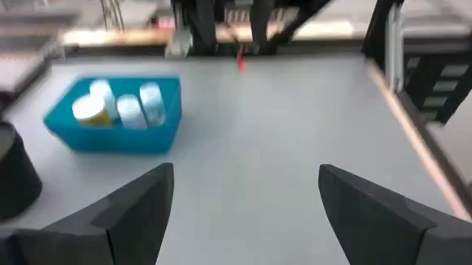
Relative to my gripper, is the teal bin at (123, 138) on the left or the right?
left

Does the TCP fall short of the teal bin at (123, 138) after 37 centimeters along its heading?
no

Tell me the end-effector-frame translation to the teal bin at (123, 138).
left: 15.3 centimeters / down: 8.6 centimeters / forward: 25.0 centimeters

